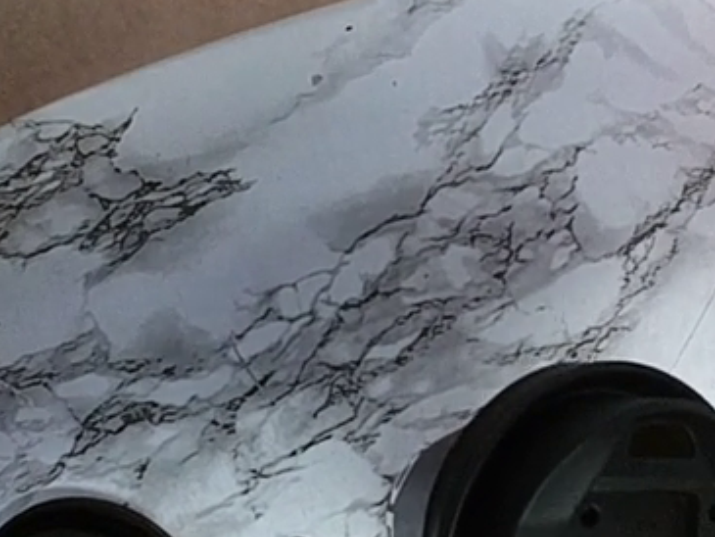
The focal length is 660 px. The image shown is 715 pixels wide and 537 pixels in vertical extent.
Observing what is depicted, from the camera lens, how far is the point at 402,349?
0.813 ft

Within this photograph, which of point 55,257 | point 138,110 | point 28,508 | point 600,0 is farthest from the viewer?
point 600,0

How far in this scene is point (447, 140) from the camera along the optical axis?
276mm

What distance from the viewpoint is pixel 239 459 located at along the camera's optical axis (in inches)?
8.91

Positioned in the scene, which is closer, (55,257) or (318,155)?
(55,257)

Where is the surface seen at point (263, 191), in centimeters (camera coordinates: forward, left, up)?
(25.6, 3.7, 3.0)

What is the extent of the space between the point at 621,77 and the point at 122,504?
0.295m

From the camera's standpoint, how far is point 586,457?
11.6cm

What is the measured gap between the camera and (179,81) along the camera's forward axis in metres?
0.263

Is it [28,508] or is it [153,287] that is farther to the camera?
[153,287]

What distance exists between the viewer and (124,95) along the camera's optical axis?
25.7 centimetres

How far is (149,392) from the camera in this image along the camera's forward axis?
0.227 metres

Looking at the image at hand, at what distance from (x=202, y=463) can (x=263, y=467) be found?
2.2 centimetres

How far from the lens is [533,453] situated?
0.395 ft

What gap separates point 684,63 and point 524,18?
0.320 ft

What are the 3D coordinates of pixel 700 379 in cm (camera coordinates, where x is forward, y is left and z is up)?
(26.6, -15.3, -5.0)

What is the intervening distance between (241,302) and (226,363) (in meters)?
0.023

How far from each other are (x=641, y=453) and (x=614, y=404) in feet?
0.038

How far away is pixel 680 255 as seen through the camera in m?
0.282

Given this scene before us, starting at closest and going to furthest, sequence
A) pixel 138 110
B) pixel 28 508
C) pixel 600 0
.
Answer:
pixel 28 508 → pixel 138 110 → pixel 600 0

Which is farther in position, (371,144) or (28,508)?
(371,144)

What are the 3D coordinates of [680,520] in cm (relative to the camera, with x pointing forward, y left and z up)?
(11.9, -6.6, -5.3)

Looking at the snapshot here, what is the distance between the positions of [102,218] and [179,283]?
4.0cm
